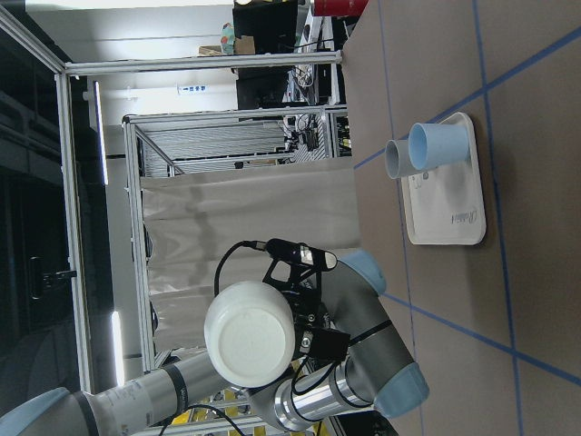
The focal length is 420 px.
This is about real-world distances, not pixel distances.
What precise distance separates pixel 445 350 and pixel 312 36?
1.93 m

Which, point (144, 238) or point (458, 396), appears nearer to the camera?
point (458, 396)

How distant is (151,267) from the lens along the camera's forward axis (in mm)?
1926

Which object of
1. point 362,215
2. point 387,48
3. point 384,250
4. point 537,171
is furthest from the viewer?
point 362,215

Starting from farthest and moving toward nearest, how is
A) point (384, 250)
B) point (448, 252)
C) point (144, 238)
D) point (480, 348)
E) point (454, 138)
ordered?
point (144, 238) → point (384, 250) → point (448, 252) → point (480, 348) → point (454, 138)

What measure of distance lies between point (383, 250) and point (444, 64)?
1.861 ft

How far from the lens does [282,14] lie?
81.87 inches

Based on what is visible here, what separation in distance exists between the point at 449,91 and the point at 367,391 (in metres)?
0.52

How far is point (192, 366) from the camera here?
0.70m

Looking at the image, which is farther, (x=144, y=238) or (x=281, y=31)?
(x=281, y=31)

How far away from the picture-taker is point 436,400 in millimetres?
915

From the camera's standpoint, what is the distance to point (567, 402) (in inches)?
20.46

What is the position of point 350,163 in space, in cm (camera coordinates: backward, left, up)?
(-202.1, -28.5, 25.4)

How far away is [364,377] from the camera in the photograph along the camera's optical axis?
54.1cm

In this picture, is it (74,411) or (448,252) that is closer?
(74,411)

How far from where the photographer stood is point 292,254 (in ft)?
1.72

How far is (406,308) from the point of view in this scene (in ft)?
3.44

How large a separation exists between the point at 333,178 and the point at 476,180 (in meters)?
1.35

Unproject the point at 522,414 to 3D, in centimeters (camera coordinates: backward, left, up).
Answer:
(-61.4, -33.9, -29.1)

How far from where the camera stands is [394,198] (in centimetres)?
106.1

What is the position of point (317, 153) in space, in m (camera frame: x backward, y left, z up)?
(-2.235, -0.137, 0.339)

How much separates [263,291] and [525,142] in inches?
16.48

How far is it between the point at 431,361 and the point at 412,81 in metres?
0.61
